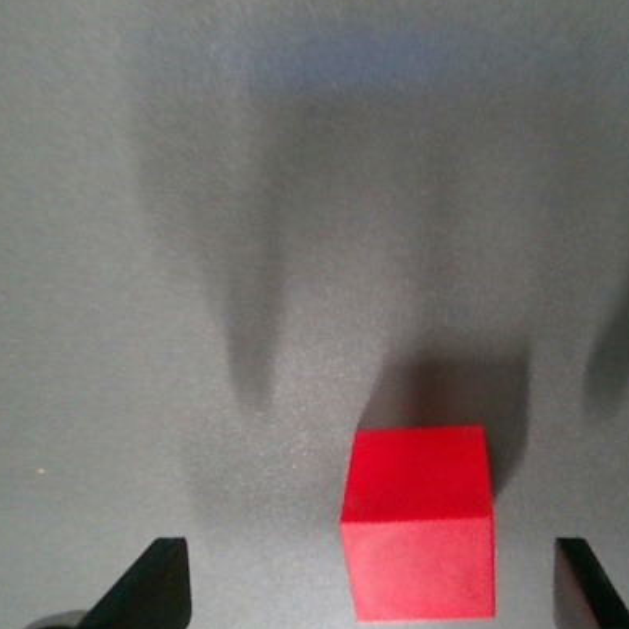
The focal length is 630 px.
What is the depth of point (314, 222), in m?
0.148
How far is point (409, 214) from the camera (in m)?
0.146
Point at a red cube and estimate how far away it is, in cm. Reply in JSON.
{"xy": [419, 520], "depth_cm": 14.4}
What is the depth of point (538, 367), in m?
0.165
